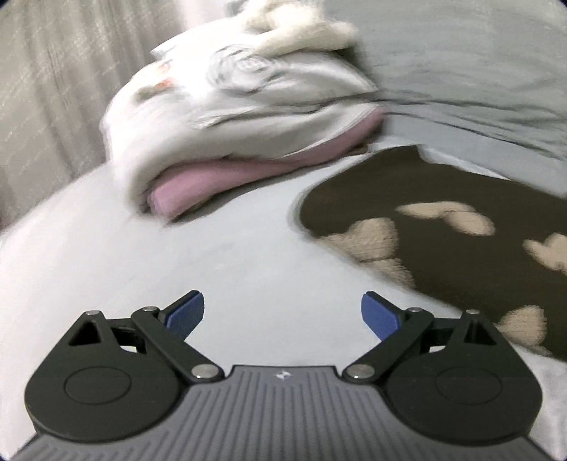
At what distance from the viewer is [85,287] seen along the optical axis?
0.356 metres

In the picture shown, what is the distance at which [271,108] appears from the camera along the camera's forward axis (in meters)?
0.429

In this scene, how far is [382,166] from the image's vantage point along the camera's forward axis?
13.90 inches

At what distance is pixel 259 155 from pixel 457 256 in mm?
357

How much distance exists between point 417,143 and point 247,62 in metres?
0.366

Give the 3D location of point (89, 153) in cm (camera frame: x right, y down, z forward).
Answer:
(-167.8, -69.8, 171.2)

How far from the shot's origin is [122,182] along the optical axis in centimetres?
45.0

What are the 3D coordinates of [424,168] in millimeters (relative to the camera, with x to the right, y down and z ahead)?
(201, -97, 340)

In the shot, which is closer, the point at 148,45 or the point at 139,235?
the point at 139,235

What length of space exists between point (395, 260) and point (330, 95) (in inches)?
15.26

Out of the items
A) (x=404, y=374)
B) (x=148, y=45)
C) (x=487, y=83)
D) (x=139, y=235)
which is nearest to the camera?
(x=404, y=374)

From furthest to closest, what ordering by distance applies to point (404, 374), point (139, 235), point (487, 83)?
point (139, 235) → point (487, 83) → point (404, 374)

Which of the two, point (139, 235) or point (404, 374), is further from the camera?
point (139, 235)

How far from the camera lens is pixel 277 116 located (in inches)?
17.08

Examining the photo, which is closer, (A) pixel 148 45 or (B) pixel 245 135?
(B) pixel 245 135

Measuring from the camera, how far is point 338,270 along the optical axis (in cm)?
28.4

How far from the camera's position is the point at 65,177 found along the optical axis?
5.442 ft

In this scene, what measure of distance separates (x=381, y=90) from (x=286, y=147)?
0.898ft

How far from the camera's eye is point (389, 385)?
50 mm

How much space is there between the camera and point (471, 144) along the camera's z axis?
35.3cm

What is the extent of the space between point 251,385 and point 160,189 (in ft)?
1.472

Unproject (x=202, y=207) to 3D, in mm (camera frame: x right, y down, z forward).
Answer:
(-152, -50, 460)

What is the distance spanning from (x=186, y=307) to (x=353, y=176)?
11.62 inches
